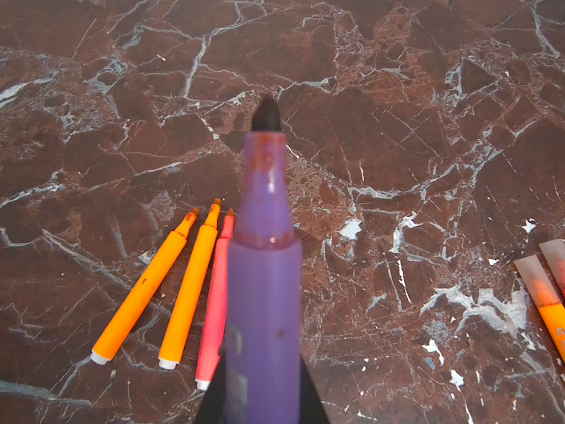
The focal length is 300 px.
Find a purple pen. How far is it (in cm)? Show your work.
Pixel: (263, 254)
Opposite edges: (227, 280), (300, 281)
Span in pixels = √((300 - 227)² + (281 - 280)²) = 73 px
Real span ≈ 1.4 cm
Depth = focal length × real span / span in pixels = 300 × 1.4 / 73 = 5.8 cm
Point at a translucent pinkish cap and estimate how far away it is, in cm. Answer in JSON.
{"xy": [541, 289], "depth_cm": 23.3}
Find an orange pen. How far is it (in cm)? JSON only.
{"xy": [204, 243], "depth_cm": 23.6}
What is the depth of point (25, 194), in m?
0.263
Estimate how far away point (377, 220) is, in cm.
26.1
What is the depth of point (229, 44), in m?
0.332
